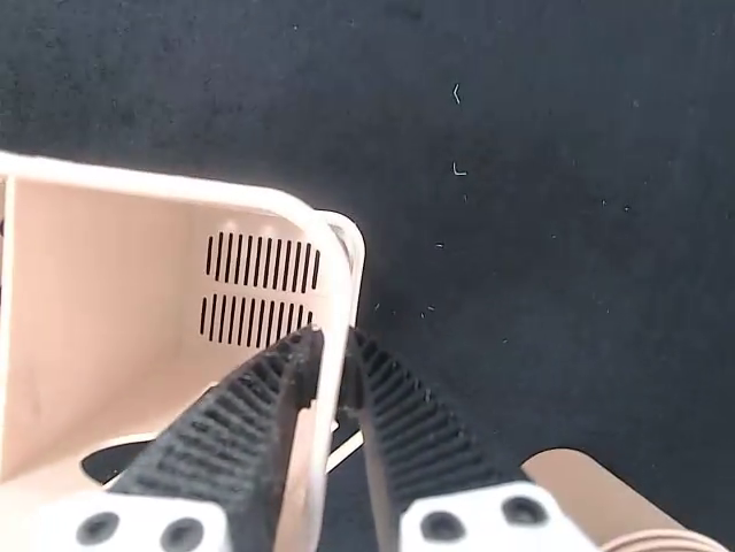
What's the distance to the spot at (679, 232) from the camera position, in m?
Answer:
0.258 meters
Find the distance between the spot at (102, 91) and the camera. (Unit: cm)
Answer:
23.9 centimeters
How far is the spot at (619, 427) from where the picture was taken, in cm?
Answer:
26.5 centimeters
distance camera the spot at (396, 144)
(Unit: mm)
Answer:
247 millimeters
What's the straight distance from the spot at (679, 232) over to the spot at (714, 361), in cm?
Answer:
6.9 centimeters
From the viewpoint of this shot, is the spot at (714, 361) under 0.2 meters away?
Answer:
no
